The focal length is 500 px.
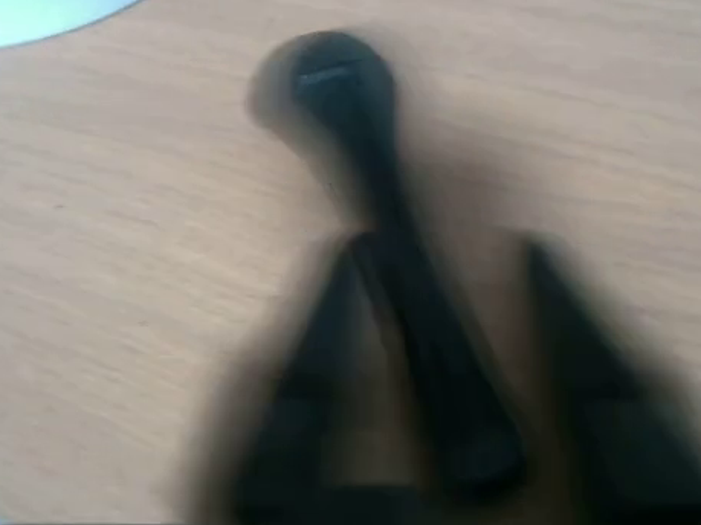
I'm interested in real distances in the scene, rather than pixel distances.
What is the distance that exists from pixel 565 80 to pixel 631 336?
10.7cm

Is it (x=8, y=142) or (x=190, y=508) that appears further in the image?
(x=8, y=142)

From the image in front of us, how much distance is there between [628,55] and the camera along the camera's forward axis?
187 mm

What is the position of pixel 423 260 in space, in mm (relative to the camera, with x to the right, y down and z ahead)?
(18, -1, 120)

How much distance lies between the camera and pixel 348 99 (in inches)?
5.78

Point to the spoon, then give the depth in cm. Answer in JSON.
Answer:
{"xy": [374, 171], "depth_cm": 13.8}

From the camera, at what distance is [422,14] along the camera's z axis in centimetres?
21.4

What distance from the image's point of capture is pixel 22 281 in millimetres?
154

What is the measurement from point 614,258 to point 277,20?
0.561 ft

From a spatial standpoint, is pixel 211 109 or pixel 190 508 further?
pixel 211 109

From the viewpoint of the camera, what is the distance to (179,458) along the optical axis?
0.406 ft

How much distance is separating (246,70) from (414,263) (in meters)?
0.125

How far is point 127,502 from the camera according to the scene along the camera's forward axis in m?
0.123

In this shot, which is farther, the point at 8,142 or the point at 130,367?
the point at 8,142

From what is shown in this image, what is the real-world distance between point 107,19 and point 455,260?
19.0 centimetres

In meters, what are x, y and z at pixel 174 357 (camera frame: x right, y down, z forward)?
(-0.045, 0.025, 0.136)

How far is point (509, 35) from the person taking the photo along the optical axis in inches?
7.90

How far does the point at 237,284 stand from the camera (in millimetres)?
146
